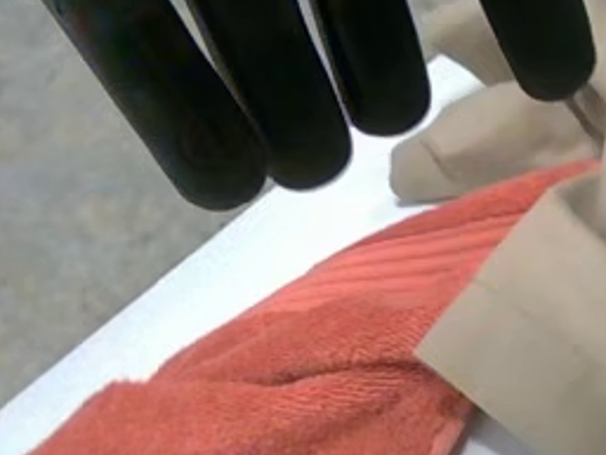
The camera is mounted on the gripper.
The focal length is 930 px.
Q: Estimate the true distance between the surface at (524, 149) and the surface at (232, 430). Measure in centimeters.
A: The vector from the surface at (524, 149) to the surface at (232, 430) has a length of 18 centimeters.
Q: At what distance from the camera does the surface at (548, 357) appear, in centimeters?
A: The distance from the camera to the surface at (548, 357) is 28 centimeters.
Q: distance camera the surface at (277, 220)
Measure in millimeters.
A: Looking through the camera, the surface at (277, 220) is about 643 millimeters away.
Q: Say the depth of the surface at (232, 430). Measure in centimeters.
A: The surface at (232, 430) sits 36 centimeters from the camera.
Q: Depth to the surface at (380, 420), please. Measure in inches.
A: From where the picture was taken, the surface at (380, 420) is about 13 inches away.
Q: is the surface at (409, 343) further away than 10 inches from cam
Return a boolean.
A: true
